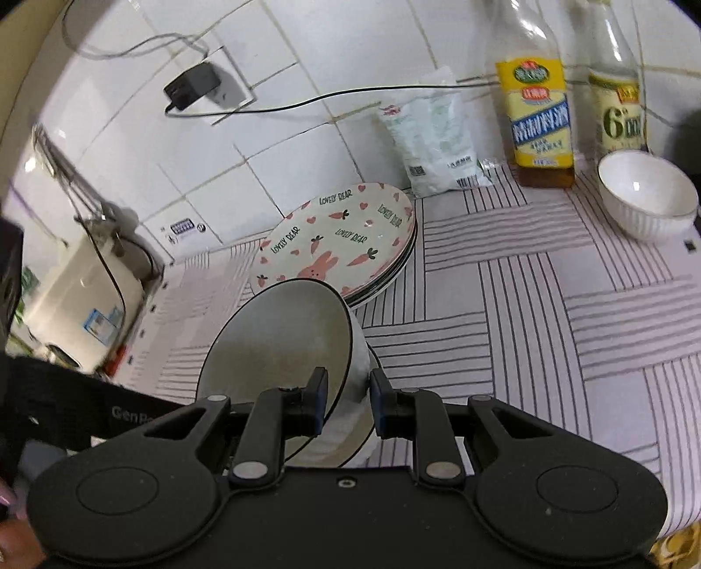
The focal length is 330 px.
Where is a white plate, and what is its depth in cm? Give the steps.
Location: (341, 240)
Endpoints: (253, 288), (412, 204)
Apparent size = √((412 − 253)² + (288 − 204)²) = 180 px
Real size ≈ 19.8 cm
Depth = focal length × real size / apparent size = 330 × 19.8 / 180 = 36.3 cm
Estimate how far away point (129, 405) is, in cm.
9.4
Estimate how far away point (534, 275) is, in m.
0.268
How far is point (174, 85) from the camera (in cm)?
27.9
